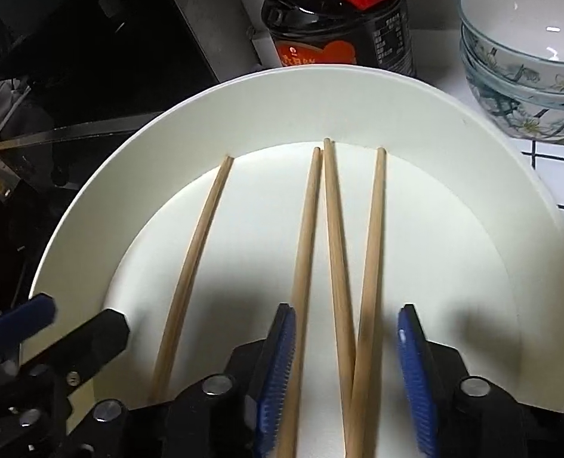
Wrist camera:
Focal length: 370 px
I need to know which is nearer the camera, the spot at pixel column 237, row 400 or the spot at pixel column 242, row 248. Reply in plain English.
The spot at pixel column 237, row 400 is closer.

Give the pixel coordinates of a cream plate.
column 535, row 256

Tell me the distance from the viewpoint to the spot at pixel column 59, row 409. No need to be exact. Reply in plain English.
It's 4 inches away.

